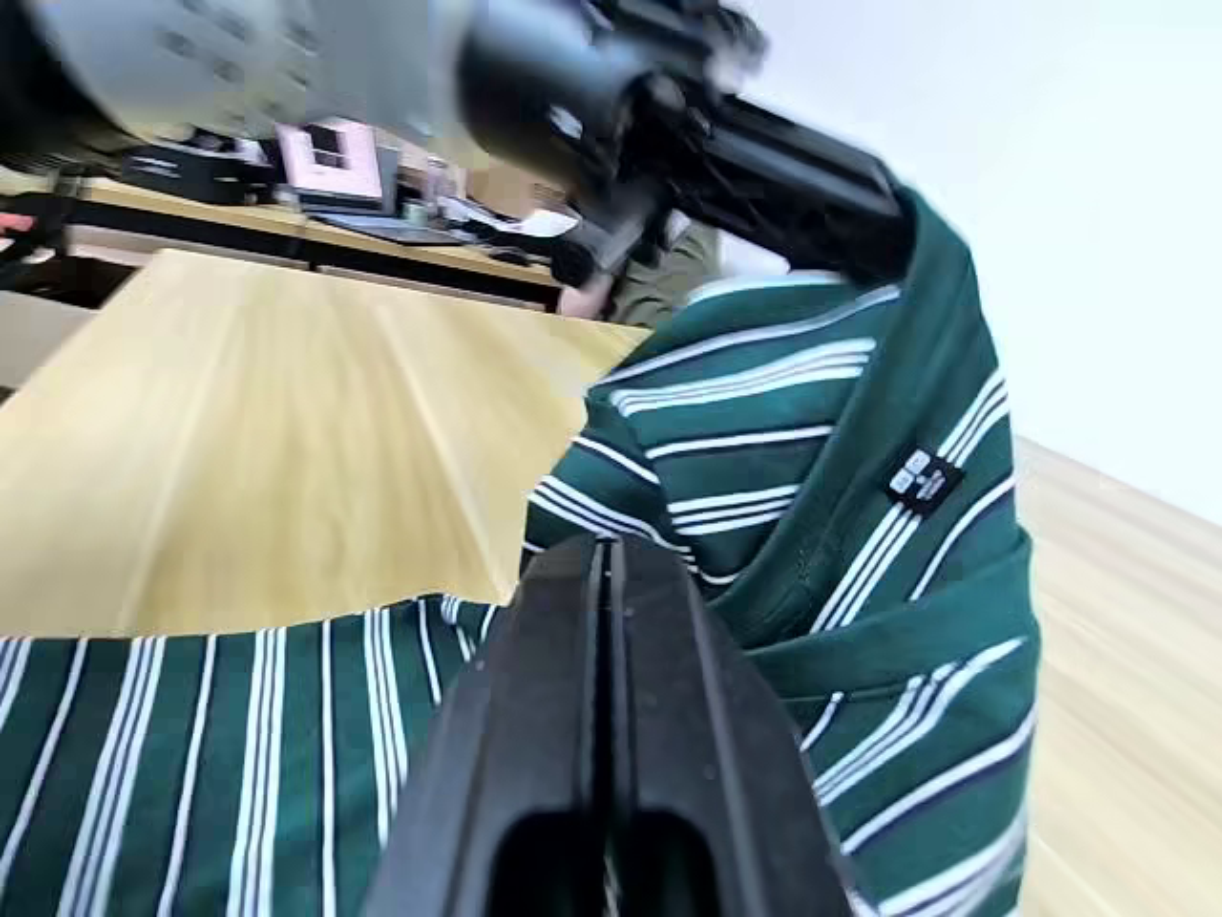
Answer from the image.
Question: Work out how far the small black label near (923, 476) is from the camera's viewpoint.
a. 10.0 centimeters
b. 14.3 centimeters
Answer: b

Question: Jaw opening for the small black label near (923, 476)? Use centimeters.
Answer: 1.3 centimeters

